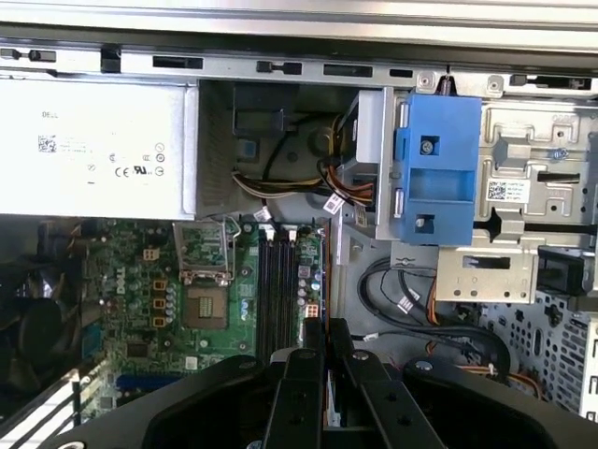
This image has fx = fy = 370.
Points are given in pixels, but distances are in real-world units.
### How far does pixel (x=248, y=169) sit from pixel (x=572, y=426)? No need to be exact.
32 centimetres.

### How far does pixel (x=561, y=222) sit from pixel (x=89, y=395)? No need to be exact.
44 centimetres.

### How far does pixel (x=481, y=304) sit from pixel (x=413, y=82)? No need to be exact.
25 centimetres.

